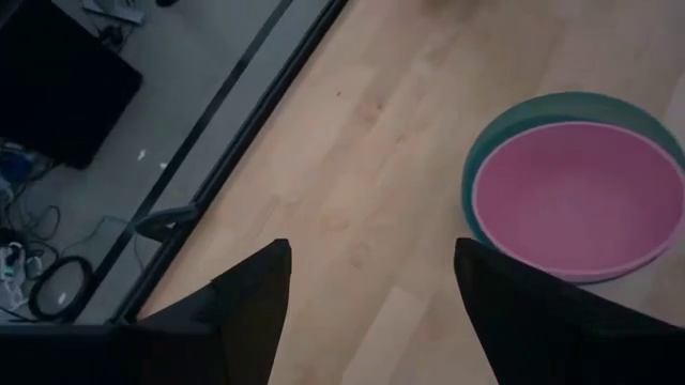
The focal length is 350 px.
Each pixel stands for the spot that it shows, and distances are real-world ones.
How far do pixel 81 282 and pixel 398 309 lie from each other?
157.4 cm

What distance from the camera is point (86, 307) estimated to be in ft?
4.572

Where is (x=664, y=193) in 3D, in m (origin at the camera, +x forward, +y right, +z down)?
(0.239, 0.222, -0.002)

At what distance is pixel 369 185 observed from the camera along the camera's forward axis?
17.76 inches

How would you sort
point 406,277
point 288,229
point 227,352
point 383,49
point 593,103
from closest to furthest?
1. point 227,352
2. point 593,103
3. point 406,277
4. point 288,229
5. point 383,49

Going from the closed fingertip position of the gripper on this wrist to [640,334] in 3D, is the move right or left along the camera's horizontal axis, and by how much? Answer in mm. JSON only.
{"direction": "right", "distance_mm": 32}

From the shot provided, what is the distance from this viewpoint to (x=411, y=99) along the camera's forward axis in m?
0.480

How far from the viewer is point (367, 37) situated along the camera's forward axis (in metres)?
0.545

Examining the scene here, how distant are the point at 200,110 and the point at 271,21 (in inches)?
22.78

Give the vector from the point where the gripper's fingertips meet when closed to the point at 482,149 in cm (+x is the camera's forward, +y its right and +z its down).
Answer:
(19.4, 11.0, -6.0)

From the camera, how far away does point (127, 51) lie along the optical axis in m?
1.998

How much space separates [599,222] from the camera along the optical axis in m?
0.265

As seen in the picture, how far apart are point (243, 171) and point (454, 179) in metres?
0.301

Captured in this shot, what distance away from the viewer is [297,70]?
555 mm

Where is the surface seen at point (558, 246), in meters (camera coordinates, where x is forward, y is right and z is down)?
(0.268, 0.166, 0.039)

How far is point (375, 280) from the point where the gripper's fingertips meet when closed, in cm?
30.7

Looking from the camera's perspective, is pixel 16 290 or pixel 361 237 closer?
pixel 361 237

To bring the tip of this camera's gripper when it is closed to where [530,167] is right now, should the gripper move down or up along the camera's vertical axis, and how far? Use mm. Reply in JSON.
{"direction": "up", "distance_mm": 43}

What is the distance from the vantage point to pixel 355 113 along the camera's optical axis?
1.636 feet

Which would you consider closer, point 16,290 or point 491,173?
point 491,173

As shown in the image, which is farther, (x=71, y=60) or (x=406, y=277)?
(x=71, y=60)

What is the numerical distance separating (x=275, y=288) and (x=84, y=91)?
2.009 metres

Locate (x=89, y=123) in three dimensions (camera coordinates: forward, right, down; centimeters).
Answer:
(167.4, -125.0, -35.5)

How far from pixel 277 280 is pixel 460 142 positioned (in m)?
0.394

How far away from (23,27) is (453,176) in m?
1.777

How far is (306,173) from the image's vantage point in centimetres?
48.5

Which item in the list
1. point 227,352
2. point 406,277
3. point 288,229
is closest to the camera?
point 227,352
